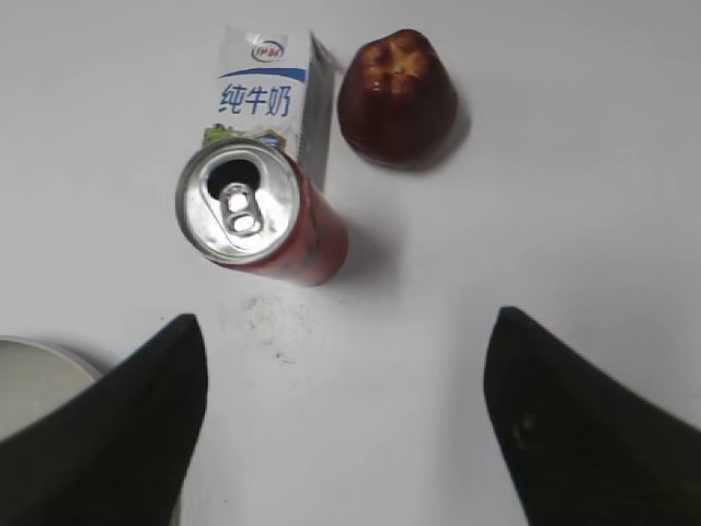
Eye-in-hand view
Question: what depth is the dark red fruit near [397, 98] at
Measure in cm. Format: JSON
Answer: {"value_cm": 28.6}

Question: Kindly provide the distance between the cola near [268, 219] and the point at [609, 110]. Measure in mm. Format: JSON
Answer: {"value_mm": 238}

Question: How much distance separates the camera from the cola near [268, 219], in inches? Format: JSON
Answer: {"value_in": 8.5}

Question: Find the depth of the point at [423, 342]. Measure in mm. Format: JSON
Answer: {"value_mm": 333}

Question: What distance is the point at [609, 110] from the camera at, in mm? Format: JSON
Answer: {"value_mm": 336}

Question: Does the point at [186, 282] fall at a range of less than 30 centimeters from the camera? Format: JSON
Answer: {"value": false}

